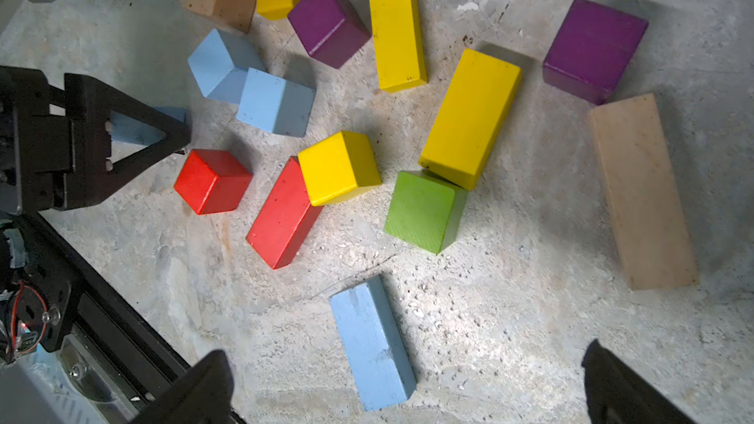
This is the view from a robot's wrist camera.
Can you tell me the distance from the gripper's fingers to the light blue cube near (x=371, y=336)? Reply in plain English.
Distance from the fingertips to the light blue cube near (x=371, y=336): 10.7 cm.
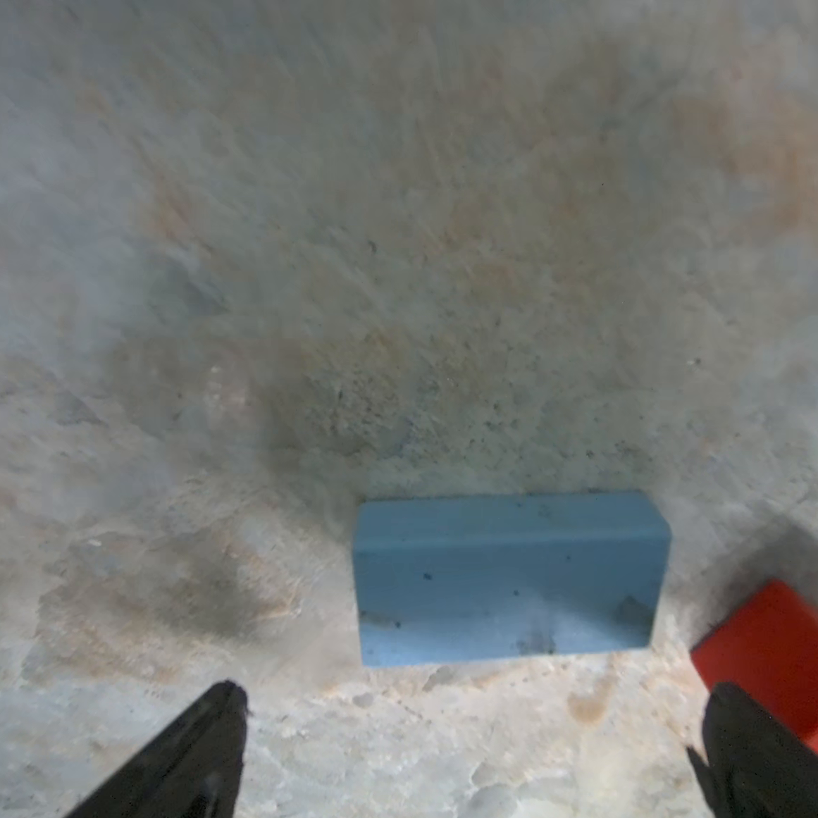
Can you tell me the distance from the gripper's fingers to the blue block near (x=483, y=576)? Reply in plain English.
Distance from the fingertips to the blue block near (x=483, y=576): 2.5 cm.
